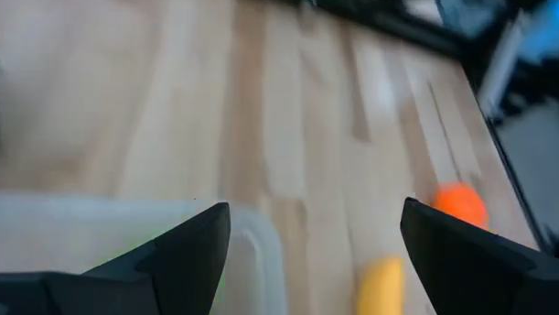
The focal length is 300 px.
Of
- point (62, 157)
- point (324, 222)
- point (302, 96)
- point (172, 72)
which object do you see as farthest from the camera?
point (302, 96)

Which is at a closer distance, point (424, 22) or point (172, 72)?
point (172, 72)

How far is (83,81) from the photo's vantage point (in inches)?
10.20

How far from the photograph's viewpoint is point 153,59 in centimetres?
29.7

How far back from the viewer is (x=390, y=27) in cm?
47.6

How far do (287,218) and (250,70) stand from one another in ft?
0.567

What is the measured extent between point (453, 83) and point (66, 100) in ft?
1.736

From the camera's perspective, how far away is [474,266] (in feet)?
0.221

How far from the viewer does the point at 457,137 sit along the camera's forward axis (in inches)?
16.34

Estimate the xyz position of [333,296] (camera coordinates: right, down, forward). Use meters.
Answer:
(0.045, 0.115, 0.241)

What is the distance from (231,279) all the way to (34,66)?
239mm

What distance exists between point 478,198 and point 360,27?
1.015 ft

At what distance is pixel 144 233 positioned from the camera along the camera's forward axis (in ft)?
0.582

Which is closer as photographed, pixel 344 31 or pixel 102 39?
pixel 102 39

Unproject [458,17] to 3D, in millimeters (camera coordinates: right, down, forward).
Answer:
(333, -259, 542)

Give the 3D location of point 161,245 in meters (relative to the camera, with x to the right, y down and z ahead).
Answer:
(-0.029, 0.021, 0.072)

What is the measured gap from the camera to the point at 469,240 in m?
0.070

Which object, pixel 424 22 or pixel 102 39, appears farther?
pixel 424 22

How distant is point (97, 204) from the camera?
15.3 centimetres

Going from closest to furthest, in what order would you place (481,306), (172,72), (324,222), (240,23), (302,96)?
(481,306) < (324,222) < (172,72) < (302,96) < (240,23)

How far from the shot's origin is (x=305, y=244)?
255mm

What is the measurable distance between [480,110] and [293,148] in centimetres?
37.2

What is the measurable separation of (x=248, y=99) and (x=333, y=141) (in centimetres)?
10.3
